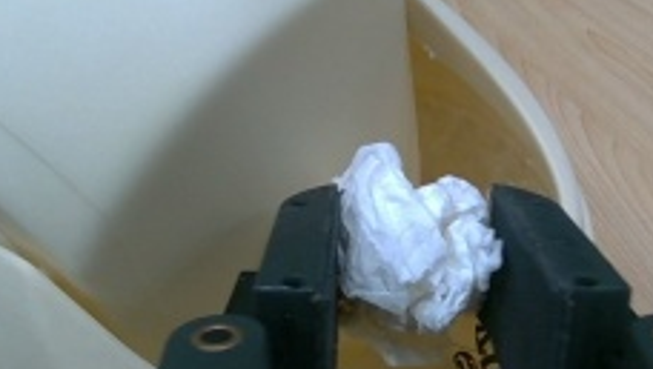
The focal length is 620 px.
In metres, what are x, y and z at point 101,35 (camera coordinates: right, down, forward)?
(-0.032, -0.021, 0.092)

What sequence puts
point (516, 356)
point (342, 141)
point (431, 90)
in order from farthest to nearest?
point (431, 90) > point (342, 141) > point (516, 356)

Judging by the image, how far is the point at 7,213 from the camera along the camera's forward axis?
0.088m

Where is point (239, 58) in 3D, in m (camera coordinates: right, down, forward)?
(-0.013, -0.019, 0.097)

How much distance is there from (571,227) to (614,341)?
1.9cm

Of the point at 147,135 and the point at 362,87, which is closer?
the point at 147,135

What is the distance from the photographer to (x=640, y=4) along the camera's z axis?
42.6 centimetres

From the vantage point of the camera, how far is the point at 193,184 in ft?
0.319

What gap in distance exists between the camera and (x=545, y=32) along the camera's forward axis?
421 millimetres

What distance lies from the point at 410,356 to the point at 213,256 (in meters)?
0.034

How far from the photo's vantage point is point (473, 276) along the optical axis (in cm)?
9.0

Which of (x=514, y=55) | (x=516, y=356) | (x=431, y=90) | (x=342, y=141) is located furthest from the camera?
(x=514, y=55)

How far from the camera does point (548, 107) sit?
36.6 centimetres

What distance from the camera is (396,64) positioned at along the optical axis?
135 millimetres

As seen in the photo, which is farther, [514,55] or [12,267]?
[514,55]

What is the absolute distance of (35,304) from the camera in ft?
0.296

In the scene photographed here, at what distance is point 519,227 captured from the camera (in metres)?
0.085

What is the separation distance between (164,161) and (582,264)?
5.9cm

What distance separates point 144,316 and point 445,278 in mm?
47

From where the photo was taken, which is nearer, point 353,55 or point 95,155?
point 95,155

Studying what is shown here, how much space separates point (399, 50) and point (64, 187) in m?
0.077

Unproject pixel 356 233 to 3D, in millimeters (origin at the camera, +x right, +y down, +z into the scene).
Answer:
(5, 7, 93)

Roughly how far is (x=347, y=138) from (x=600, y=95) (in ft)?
1.011
